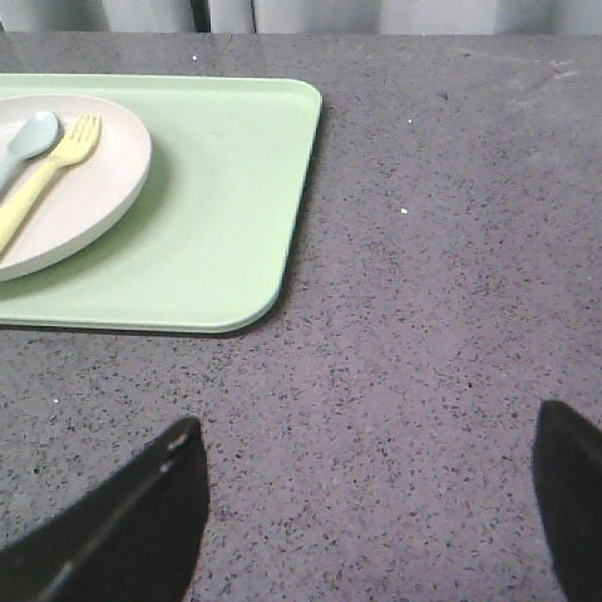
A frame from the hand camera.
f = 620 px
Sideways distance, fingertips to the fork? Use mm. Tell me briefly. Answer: 219 millimeters left.
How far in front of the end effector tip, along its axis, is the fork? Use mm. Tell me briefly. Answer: 375 millimeters forward.
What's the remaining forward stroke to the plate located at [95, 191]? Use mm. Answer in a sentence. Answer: That'd be 333 millimeters.
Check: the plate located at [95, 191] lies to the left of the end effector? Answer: Yes.
